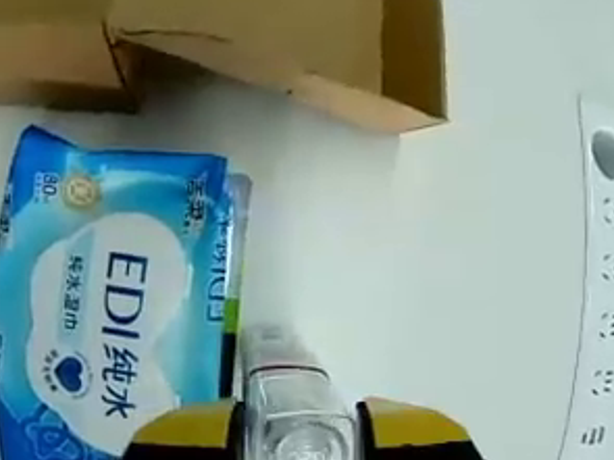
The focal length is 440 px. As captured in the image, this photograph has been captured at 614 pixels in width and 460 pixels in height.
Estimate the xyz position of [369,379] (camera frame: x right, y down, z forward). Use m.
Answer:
(0.034, 0.081, 0.225)

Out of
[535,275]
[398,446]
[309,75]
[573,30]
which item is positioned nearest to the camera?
[398,446]

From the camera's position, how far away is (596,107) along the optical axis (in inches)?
11.06

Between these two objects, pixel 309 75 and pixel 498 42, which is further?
pixel 498 42

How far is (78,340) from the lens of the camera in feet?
0.556

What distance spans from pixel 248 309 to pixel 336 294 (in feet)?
0.151

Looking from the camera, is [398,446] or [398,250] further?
[398,250]

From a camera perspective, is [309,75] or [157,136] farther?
[157,136]

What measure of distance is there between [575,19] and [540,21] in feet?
0.162

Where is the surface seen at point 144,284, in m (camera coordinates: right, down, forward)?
(-0.069, 0.023, 0.177)

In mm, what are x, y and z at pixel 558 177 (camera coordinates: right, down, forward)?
(173, -34, 264)

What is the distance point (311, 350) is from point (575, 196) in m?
0.208

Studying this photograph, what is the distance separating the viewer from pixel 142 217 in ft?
0.592

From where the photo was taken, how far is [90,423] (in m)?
0.166

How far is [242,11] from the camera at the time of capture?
179 millimetres

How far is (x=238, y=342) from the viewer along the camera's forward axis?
8.47 inches

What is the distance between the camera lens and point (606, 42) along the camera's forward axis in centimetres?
29.6

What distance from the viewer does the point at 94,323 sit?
0.172 m

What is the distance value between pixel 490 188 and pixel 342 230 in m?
0.099

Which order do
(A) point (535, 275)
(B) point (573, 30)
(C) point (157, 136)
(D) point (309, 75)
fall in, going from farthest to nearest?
1. (B) point (573, 30)
2. (A) point (535, 275)
3. (C) point (157, 136)
4. (D) point (309, 75)

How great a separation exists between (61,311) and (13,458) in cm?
8.4

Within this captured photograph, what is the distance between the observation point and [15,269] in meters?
0.169

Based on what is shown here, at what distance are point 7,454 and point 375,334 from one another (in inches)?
8.00
